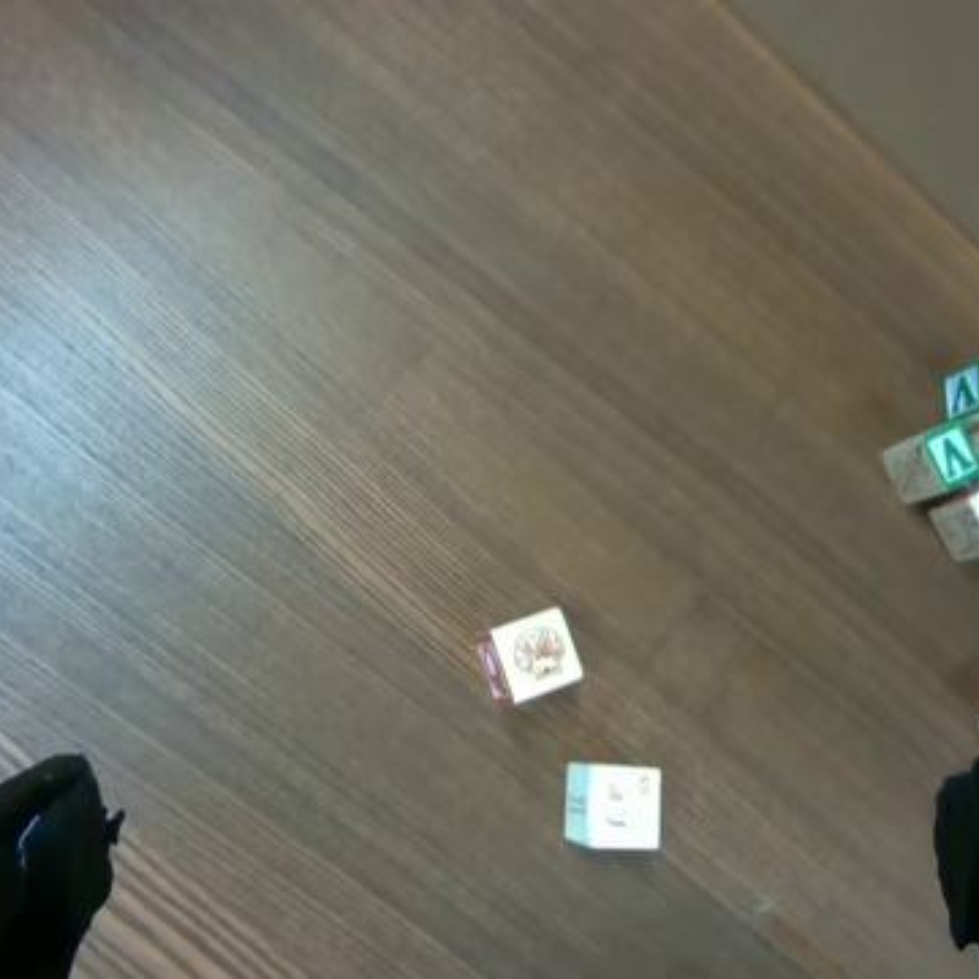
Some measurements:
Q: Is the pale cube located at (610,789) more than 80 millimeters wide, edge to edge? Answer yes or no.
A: no
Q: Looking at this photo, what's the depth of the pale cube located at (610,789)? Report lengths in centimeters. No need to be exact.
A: Maybe 34 centimeters.
